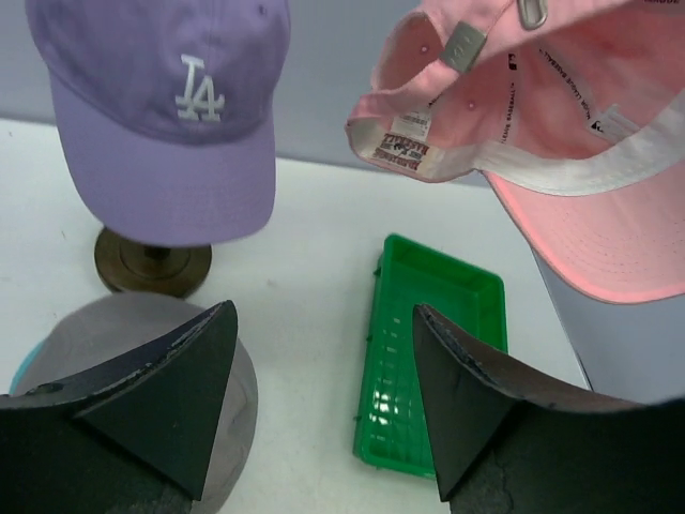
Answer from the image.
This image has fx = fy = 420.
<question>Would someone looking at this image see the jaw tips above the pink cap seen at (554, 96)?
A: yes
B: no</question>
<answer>B</answer>
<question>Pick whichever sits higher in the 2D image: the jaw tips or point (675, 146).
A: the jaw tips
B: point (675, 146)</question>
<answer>B</answer>
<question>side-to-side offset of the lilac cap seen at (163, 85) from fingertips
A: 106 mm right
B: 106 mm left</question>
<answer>B</answer>
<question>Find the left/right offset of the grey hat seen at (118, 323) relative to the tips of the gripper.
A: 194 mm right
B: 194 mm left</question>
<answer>B</answer>
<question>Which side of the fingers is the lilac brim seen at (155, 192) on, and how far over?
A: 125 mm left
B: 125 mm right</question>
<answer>A</answer>
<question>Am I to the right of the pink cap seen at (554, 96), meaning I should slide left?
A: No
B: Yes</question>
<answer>A</answer>
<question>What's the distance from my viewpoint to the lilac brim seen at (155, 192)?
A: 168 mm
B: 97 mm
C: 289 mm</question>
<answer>C</answer>
